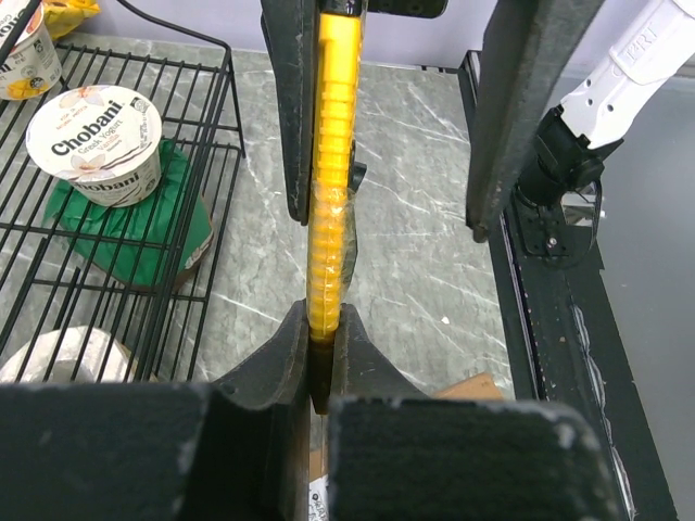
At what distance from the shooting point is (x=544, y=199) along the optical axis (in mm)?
561

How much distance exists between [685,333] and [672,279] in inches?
3.03

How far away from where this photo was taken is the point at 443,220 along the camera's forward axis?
0.57m

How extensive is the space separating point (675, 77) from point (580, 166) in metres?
0.50

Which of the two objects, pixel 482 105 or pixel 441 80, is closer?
pixel 482 105

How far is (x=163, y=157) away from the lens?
0.39 meters

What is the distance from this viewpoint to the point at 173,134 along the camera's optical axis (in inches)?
22.25

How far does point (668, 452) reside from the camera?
0.47m

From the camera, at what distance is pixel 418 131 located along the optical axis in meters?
0.63

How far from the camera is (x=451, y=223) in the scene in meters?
0.57

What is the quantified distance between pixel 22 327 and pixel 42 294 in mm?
38

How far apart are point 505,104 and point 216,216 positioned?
1.522 feet

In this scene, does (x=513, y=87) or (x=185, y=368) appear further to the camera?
(x=185, y=368)

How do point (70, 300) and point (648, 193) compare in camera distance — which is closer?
point (70, 300)

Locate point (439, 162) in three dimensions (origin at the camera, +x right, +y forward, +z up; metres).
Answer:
(0.134, 0.611, 0.145)

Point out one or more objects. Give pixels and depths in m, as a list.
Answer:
- Chobani cup [96,148]: 0.318 m
- knife [331,163]: 0.102 m

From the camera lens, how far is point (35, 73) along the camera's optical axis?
0.37 m

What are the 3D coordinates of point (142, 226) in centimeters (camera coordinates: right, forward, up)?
(-17.7, 36.7, 3.2)
